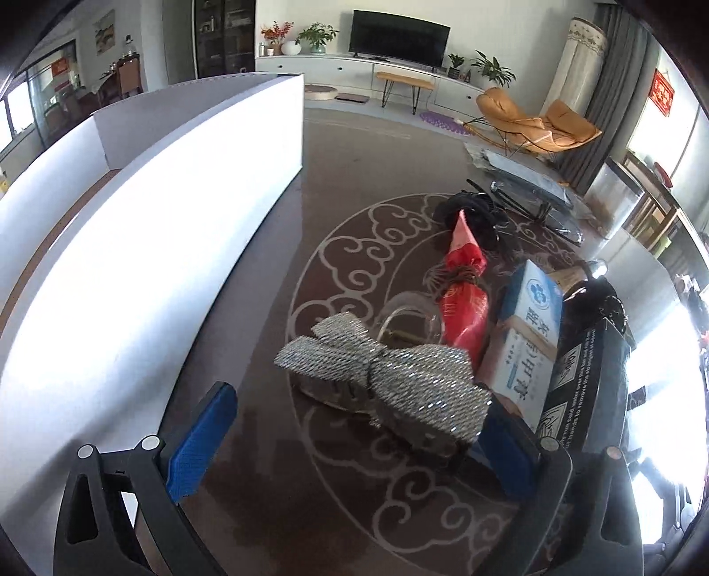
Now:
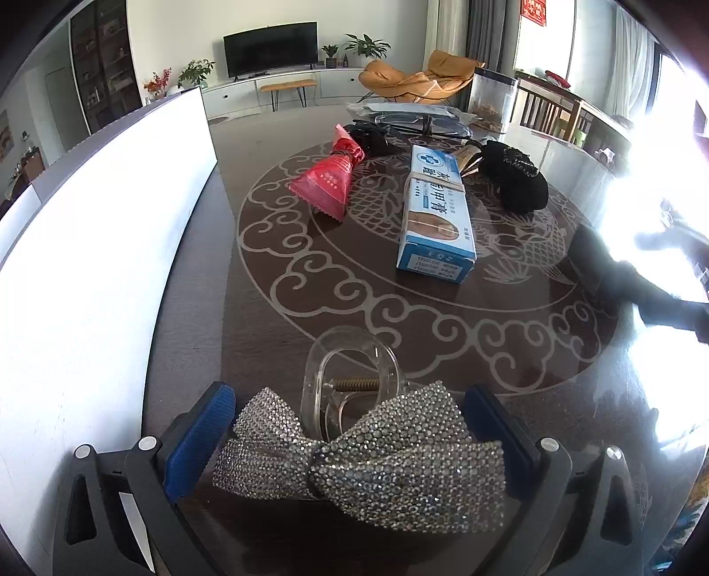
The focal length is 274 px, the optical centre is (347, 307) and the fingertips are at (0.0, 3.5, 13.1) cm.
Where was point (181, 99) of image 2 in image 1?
[285, 85]
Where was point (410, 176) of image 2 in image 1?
[512, 322]
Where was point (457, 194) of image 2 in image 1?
[546, 365]
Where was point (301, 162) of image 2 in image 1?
[396, 218]
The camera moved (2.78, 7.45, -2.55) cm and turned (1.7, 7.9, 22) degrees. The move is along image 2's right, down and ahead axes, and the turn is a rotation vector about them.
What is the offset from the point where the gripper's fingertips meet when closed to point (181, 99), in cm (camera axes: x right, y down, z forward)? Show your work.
Match in image 1: (285, 85)
Lens distortion: too large to triangulate
Estimated depth ≈ 15.3 cm
Right of the camera ≈ -14.5 cm
Down from the camera ≈ -18.2 cm
Offset = (right, down, depth) - fingertips = (-14.5, -18.2, 15.3) - (0.0, 3.5, 13.1) = (-14.5, -21.7, 2.2) cm
Between the fingers? no
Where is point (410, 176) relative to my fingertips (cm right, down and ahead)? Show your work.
Match in image 1: (512, 322)
Lens distortion: too large to triangulate
Estimated depth ≈ 17.5 cm
Right of the camera ≈ 4.5 cm
Down from the camera ≈ -9.4 cm
Offset = (right, down, depth) - fingertips = (4.5, -9.4, 17.5) - (0.0, 3.5, 13.1) = (4.5, -12.9, 4.4) cm
Between the fingers? no
